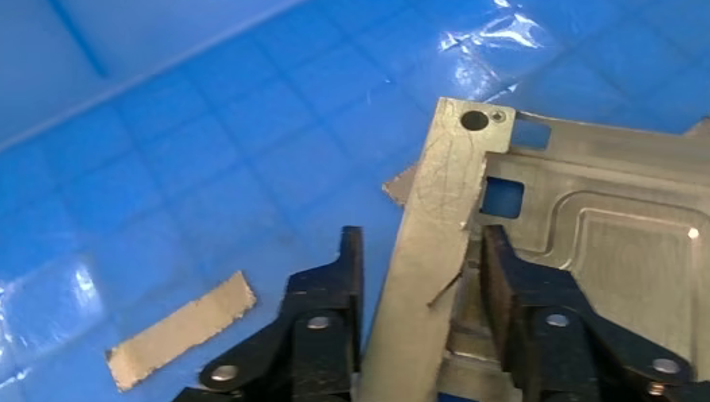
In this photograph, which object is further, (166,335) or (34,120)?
(34,120)

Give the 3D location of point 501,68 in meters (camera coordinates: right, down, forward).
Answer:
(0.068, -0.061, 0.272)

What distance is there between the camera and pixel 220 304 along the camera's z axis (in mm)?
218

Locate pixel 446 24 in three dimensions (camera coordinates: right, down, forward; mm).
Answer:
(45, -87, 294)

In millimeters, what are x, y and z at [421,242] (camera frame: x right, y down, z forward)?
(20, 13, 177)

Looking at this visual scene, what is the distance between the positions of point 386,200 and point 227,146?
79 millimetres

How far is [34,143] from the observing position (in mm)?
286

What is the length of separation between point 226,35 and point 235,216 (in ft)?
0.377

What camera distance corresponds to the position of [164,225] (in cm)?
24.5

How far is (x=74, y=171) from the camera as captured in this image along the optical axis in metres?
0.270

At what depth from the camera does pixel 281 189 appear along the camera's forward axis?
0.809 feet

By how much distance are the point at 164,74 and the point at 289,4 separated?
75mm

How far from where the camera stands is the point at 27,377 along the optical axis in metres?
0.215

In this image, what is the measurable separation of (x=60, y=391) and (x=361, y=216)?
126 millimetres

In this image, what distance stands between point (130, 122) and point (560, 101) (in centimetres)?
19.8

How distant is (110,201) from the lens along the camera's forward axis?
257 mm

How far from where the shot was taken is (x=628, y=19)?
27.9cm

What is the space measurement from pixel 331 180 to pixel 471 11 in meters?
0.122

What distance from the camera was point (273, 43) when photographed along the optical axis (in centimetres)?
30.2
